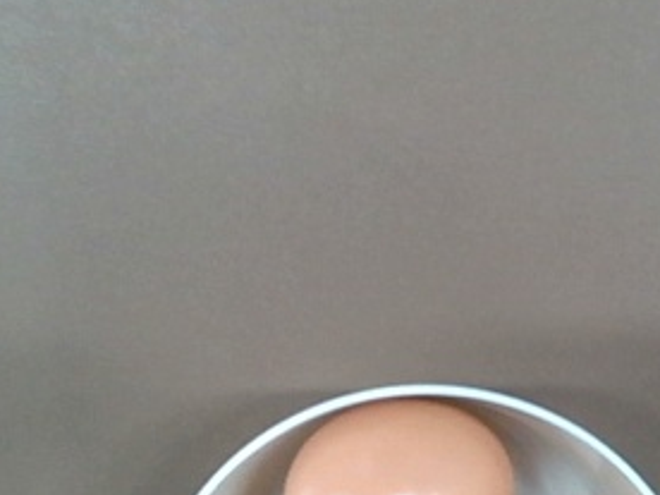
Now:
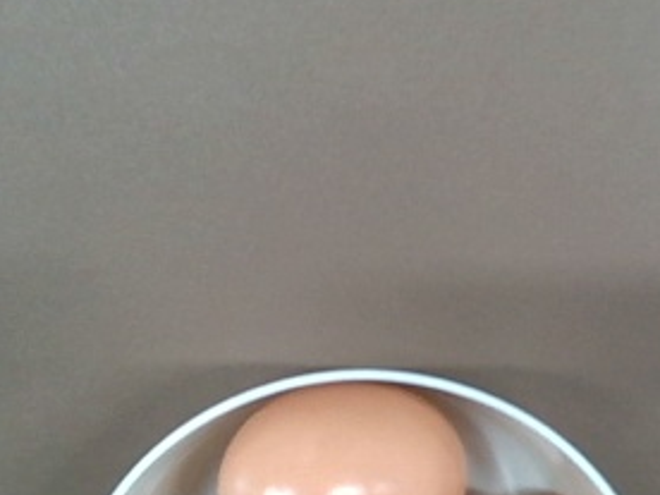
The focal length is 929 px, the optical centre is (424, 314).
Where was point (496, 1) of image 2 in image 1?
[518, 48]
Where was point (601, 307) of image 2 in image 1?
[628, 325]
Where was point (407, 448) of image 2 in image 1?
[456, 459]
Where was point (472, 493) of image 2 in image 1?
out of view
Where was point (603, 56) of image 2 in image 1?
[619, 93]
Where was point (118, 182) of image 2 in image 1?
[178, 228]
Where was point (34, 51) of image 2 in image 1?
[100, 112]
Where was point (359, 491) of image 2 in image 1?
out of view
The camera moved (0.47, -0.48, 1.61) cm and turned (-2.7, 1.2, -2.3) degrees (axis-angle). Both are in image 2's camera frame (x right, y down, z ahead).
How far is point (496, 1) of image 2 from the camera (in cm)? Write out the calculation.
Match in image 1: (518, 48)
Lens distortion: small
With the camera's turn undone = (518, 48) rotated by (2.7, -1.2, 2.3) degrees = (511, 4)
Shift in x = 511 - 496 = 15 px
Pixels from centre = 511 - 424 = 87 px
Depth = (focal length * move right - pixels from centre * move ahead) / shift = (929 * 0.47 - 87 * 1.61) / 15 = (436.63 - 140.07) / 15 = 296.56 / 15 = 19.8 cm
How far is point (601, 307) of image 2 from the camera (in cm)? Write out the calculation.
Match in image 1: (628, 325)
Lens distortion: small
With the camera's turn undone = (628, 325) rotated by (2.7, -1.2, 2.3) degrees = (608, 289)
Shift in y = 289 - 307 = -18 px
Pixels from centre = 289 - 314 = -25 px
Depth = (focal length * move down - pixels from centre * move ahead) / shift = (929 * (-0.48) - (-25) * 1.61) / (-18) = (-445.92 - (-40.25)) / (-18) = -405.67 / (-18) = 22.5 cm
